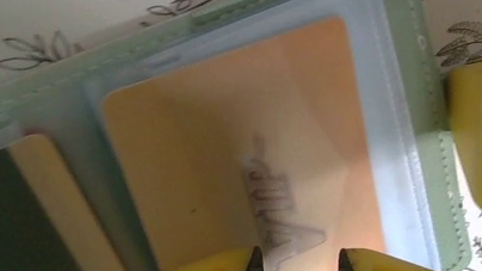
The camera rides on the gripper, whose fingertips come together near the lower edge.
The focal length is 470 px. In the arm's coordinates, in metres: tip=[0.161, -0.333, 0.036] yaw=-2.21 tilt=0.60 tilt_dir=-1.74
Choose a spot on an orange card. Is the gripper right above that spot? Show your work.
Orange card: pixel (241, 122)
Where the gripper would land: (261, 234)
Offset right in the picture ≈ -0.004 m
Offset up in the picture ≈ 0.027 m
Picture right, in the arm's axes = (cos(yaw), sin(yaw)) = (cos(-2.21), sin(-2.21)) = (-0.597, -0.803)
Picture up, in the arm's axes = (-sin(yaw), cos(yaw)) = (0.803, -0.597)
Move = offset right * picture right + offset up * picture up = -0.004 * (-0.597, -0.803) + 0.027 * (0.803, -0.597) = (0.024, -0.013) m
New position = tip + move = (0.161, -0.333) + (0.024, -0.013) = (0.185, -0.346) m
Length of the move = sqrt(0.024^2 + (-0.013)^2) = 0.027 m
Lined up (within 0.02 m)? 0.027 >= 0.02, so no
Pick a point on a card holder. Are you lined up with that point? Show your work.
Card holder: pixel (408, 26)
Where the gripper would land: (261, 234)
Offset right in the picture ≈ 0.047 m
Offset up in the picture ≈ 0.046 m
Picture right, in the arm's axes = (cos(yaw), sin(yaw)) = (cos(-2.21), sin(-2.21)) = (-0.597, -0.803)
Picture up, in the arm's axes = (-sin(yaw), cos(yaw)) = (0.803, -0.597)
Move = offset right * picture right + offset up * picture up = 0.047 * (-0.597, -0.803) + 0.046 * (0.803, -0.597) = (0.009, -0.065) m
New position = tip + move = (0.161, -0.333) + (0.009, -0.065) = (0.170, -0.398) m
Length of the move = sqrt(0.009^2 + (-0.065)^2) = 0.066 m
Lined up (within 0.02 m)? 0.066 >= 0.02, so no
